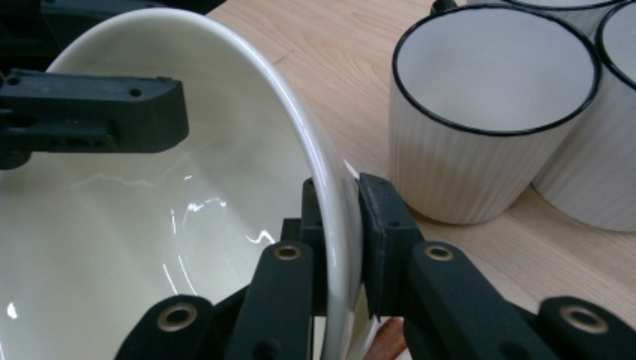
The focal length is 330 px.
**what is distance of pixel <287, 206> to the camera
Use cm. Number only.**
14.3

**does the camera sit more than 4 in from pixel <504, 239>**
yes

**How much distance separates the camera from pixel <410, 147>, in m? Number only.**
0.165

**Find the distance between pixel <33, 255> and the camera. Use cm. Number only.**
12.8

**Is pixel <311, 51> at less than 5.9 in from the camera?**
no

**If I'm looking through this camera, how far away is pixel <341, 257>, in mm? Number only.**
68

